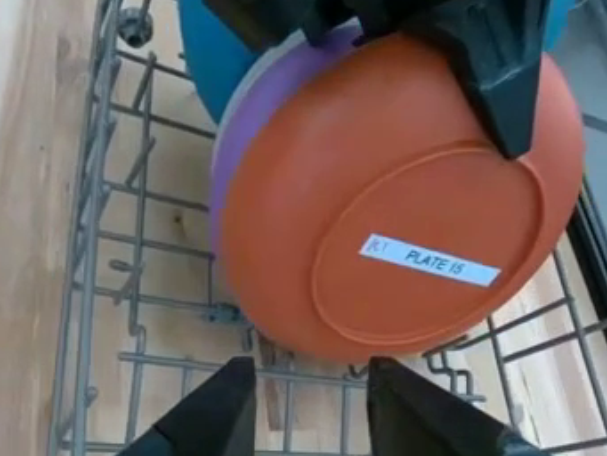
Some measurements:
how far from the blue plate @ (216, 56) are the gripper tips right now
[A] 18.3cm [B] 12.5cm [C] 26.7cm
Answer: [C]
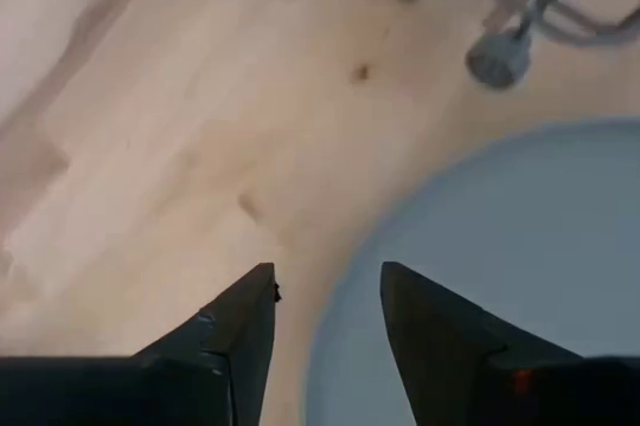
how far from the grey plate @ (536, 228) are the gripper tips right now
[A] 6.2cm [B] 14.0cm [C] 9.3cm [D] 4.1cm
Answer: [B]
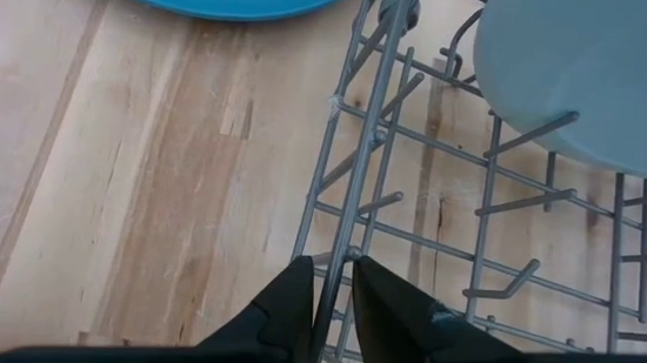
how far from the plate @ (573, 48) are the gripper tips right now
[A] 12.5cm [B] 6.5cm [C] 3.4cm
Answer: [A]
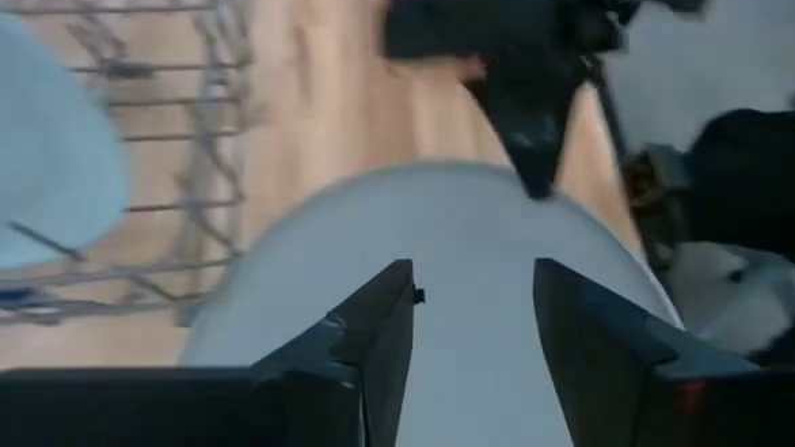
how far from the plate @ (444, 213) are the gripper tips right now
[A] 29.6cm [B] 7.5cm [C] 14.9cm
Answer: [C]
